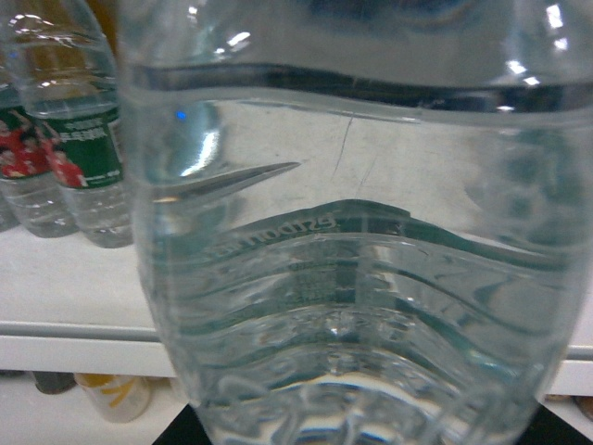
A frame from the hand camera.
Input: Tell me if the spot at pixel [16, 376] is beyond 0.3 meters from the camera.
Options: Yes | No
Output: Yes
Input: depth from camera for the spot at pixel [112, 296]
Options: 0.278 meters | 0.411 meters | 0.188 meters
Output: 0.278 meters
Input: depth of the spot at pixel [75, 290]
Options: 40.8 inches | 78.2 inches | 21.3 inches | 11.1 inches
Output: 11.1 inches
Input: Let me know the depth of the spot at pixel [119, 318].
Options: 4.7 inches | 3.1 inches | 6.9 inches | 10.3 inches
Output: 10.3 inches
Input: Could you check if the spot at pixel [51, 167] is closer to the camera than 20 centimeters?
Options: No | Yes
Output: No
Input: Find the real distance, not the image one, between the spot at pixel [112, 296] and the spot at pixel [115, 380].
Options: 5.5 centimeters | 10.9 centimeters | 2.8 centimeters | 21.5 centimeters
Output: 21.5 centimeters
